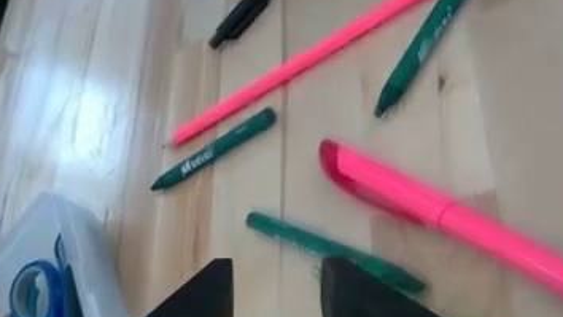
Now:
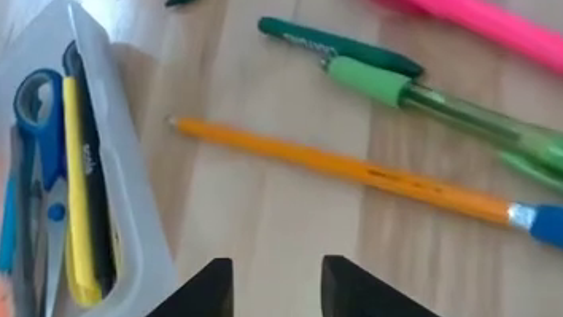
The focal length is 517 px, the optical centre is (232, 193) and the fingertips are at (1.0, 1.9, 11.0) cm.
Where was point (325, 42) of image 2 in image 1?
[317, 247]
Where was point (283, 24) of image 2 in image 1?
[273, 225]
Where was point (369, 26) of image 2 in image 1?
[360, 226]
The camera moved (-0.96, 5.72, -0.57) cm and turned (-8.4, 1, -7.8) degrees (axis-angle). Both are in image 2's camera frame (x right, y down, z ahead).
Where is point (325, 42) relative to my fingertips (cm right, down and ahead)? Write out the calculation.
Same point in image 1: (317, 247)
Lens distortion: small
Corrected for the turn = (317, 247) rotated by (8.4, -1, 7.8) degrees = (304, 182)
Disparity in y = 182 - 42 = 140 px
Pixels from centre = 182 - 193 = -11 px
Depth = (focal length · move down - pixels from centre · move ahead) / disparity = (517 · 5.72 - (-11) · (-0.57)) / 140 = (2957.24 - 6.27) / 140 = 2950.97 / 140 = 21.1 cm
Right of the camera = (x - centre x) · depth / focal length = (325 - 232) · 21.1 / 517 = 3.8 cm
Down from the camera = (y - centre y) · depth / focal length = (42 - 193) · 21.1 / 517 = -6.2 cm
Offset = (right, down, depth) - fingertips = (3.8, -6.2, 21.1) - (1.0, 1.9, 11.0) = (2.8, -8.1, 10.1) cm
Between the fingers? no
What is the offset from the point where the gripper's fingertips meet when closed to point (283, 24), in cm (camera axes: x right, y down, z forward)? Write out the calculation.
Same point in image 1: (273, 225)
Lens distortion: small
Corrected for the turn = (273, 225) rotated by (8.4, -1, 7.8) degrees = (264, 154)
Disparity in y = 154 - 24 = 130 px
Pixels from centre = 154 - 193 = -39 px
Depth = (focal length · move down - pixels from centre · move ahead) / disparity = (517 · 5.72 - (-39) · (-0.57)) / 130 = (2957.24 - 22.23) / 130 = 2935.01 / 130 = 22.6 cm
Right of the camera = (x - centre x) · depth / focal length = (283 - 232) · 22.6 / 517 = 2.2 cm
Down from the camera = (y - centre y) · depth / focal length = (24 - 193) · 22.6 / 517 = -7.4 cm
Offset = (right, down, depth) - fingertips = (2.2, -7.4, 22.6) - (1.0, 1.9, 11.0) = (1.2, -9.3, 11.6) cm
Between the fingers? no
